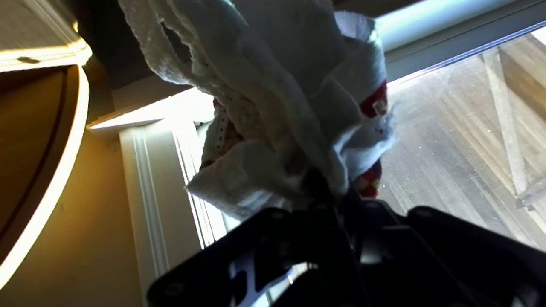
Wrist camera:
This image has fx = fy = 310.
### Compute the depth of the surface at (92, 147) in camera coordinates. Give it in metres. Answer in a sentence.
The surface at (92, 147) appears at a camera distance of 0.504 m.

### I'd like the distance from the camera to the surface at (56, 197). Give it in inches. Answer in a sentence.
The surface at (56, 197) lies at roughly 15.1 in from the camera.

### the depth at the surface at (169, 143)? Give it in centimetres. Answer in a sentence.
Along the camera's viewing axis, the surface at (169, 143) is 48.9 cm out.

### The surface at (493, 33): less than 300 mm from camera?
no

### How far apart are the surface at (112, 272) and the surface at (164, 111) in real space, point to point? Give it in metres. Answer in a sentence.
The Euclidean distance from the surface at (112, 272) to the surface at (164, 111) measures 0.242 m.

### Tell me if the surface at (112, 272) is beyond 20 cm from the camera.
yes

